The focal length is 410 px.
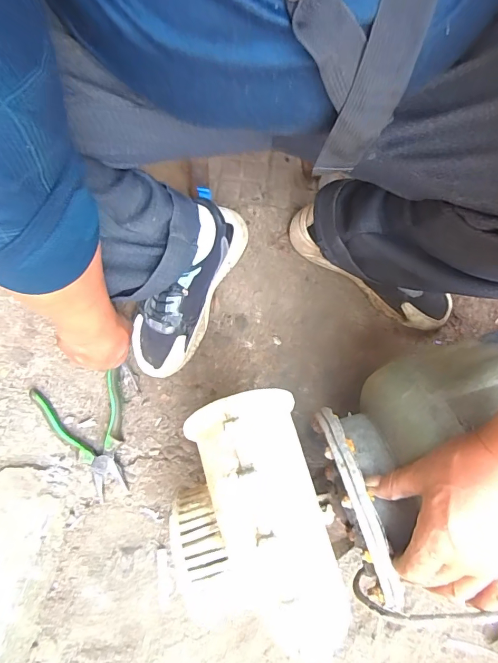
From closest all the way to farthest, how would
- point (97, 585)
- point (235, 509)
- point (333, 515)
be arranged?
1. point (235, 509)
2. point (333, 515)
3. point (97, 585)

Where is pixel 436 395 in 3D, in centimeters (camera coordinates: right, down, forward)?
(17.6, 6.0, 38.8)

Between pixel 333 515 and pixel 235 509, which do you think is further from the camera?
pixel 333 515

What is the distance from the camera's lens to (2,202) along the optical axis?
0.811 ft

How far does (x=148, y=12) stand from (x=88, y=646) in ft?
2.25

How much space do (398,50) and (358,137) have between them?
0.06 metres

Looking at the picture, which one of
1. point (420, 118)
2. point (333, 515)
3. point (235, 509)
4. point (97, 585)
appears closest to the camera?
point (420, 118)

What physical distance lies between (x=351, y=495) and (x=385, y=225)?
29.6 centimetres

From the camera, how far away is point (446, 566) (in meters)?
0.32

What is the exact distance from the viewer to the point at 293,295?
0.66 m

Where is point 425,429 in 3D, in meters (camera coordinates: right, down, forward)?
(0.160, 0.089, 0.375)

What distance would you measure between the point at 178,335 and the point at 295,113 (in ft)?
1.17

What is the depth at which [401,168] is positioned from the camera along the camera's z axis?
0.36 meters

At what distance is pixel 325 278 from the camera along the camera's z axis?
26.20 inches

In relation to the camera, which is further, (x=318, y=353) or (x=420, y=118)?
(x=318, y=353)

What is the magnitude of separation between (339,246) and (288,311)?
13.8 cm

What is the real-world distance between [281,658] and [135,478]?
0.30 meters

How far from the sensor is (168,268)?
1.625 ft

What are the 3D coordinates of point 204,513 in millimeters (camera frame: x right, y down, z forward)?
(-47, 194, 443)

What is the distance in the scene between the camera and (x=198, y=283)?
57.5 cm

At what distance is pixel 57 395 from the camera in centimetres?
60.8

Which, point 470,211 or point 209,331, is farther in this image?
point 209,331

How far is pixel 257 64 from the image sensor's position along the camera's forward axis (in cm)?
25.3
